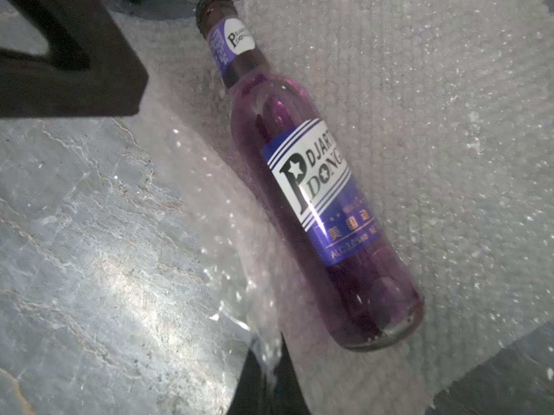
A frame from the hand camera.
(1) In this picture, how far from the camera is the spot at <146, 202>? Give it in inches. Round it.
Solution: It's roughly 6 inches from the lens.
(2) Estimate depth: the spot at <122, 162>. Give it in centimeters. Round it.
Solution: Roughly 17 centimeters.
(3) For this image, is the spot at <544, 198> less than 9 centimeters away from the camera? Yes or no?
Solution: no
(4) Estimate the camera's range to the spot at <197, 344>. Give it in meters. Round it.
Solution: Approximately 0.15 meters.
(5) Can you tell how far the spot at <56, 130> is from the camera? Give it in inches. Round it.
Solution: The spot at <56, 130> sits about 7 inches away.
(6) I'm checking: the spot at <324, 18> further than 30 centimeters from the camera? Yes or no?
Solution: no
